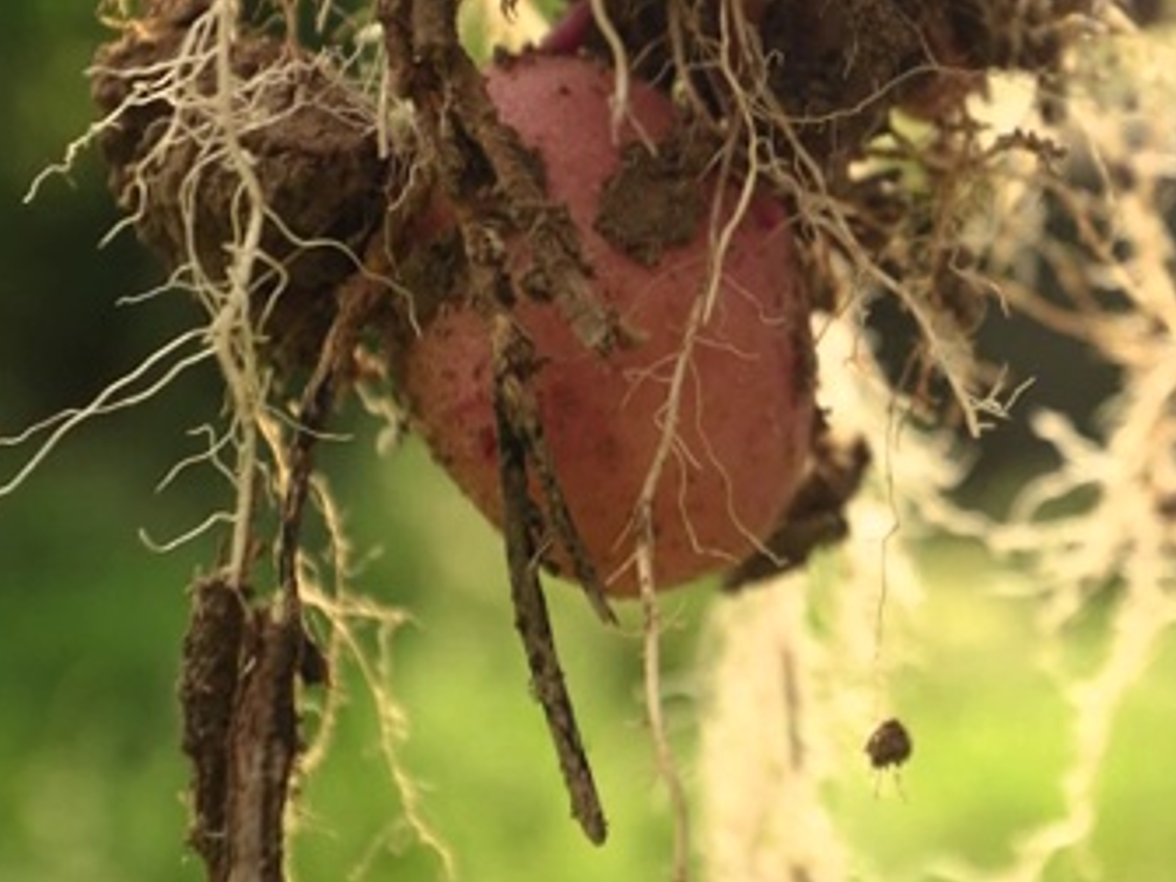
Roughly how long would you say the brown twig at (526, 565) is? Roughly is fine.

0.07 metres

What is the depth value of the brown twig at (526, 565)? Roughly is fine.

0.44 metres

